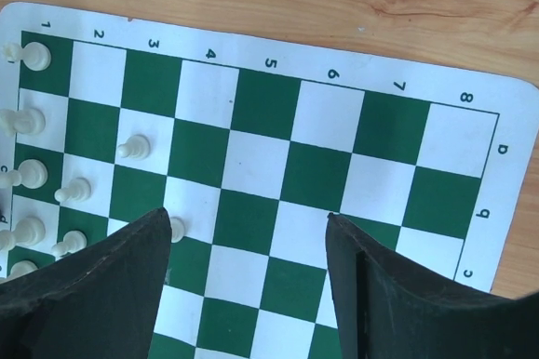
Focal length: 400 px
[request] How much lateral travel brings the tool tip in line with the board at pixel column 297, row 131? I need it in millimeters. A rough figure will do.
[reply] For the fingers to line up with the board, the hand should shift 26 millimeters to the right.
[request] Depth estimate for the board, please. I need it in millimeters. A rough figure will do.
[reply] The z-distance from the camera to the board is 239 millimeters.
